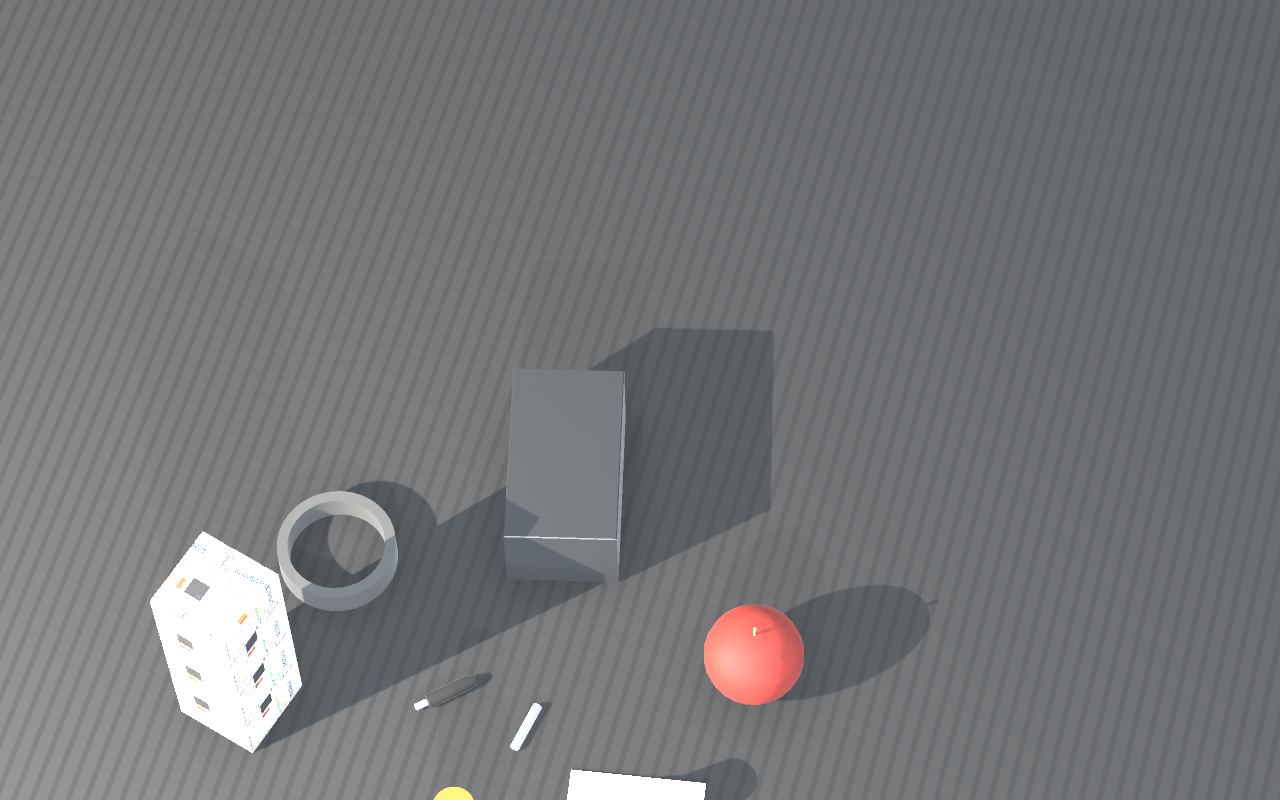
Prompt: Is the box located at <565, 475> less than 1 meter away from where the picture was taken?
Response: No.

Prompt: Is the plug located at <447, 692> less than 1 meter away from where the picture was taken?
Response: No.

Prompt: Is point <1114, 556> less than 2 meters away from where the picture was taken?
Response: No.

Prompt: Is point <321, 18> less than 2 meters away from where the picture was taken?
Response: No.

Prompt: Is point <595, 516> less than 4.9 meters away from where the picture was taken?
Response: Yes.

